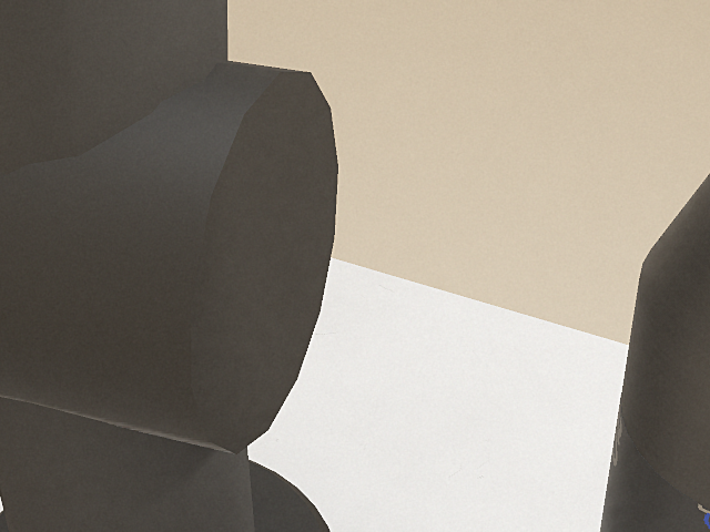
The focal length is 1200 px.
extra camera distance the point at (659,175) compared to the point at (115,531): 154.4 centimetres
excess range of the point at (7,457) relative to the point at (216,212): 6.5 centimetres
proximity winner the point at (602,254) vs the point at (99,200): the point at (99,200)
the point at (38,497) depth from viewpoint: 33.2 centimetres
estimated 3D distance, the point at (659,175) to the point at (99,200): 170.2 centimetres
